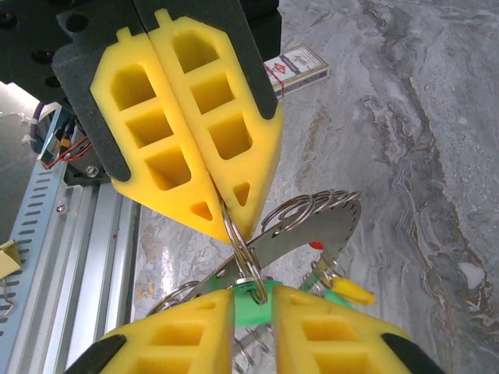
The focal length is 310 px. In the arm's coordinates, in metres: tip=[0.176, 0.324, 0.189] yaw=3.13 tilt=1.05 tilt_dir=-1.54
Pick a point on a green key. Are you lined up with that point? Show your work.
Green key: at (249, 305)
Going straight down, the gripper lands at: (257, 315)
Error right in the image ≈ -0.003 m
Error up in the image ≈ 0.003 m
Image right, in the arm's axes = (cos(yaw), sin(yaw)) = (cos(3.13), sin(3.13)) = (-1.000, 0.012)
Image up, in the arm's axes = (-sin(yaw), cos(yaw)) = (-0.012, -1.000)
Move = error right * image right + error up * image up = -0.003 * (-1.000, 0.012) + 0.003 * (-0.012, -1.000) = (0.003, -0.003) m
Target = tip + move = (0.176, 0.324) + (0.003, -0.003) = (0.179, 0.321) m
Length of the move = sqrt(0.003^2 + (-0.003)^2) = 0.004 m
Lined up (within 0.02 m)? 0.004 < 0.02, so yes
